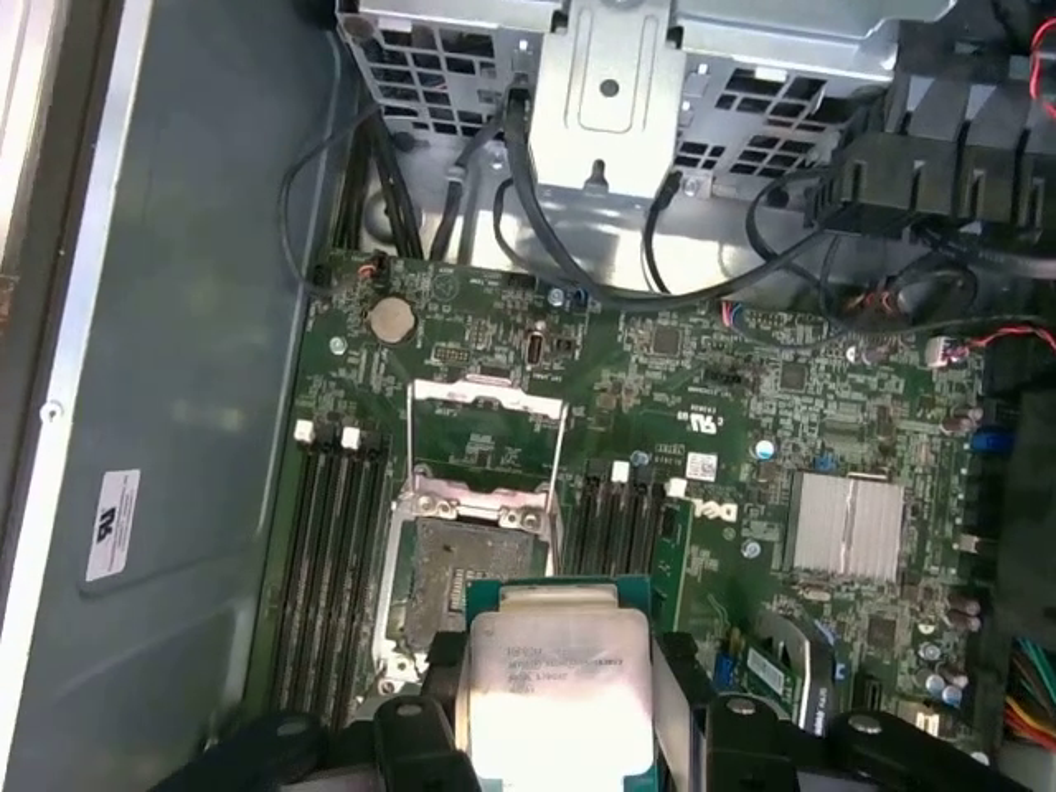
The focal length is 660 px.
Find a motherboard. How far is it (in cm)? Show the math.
Pixel: (492, 424)
Opposite edges: (279, 482), (962, 560)
Span in the image = √((962 − 279)² + (560 − 482)²) = 687 px
Physical span ≈ 30.4 cm
Distance from the camera = focal length × physical span / span in the image = 660 × 30.4 / 687 = 29.2 cm
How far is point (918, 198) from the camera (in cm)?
22.0
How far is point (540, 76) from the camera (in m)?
0.219
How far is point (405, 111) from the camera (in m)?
0.292
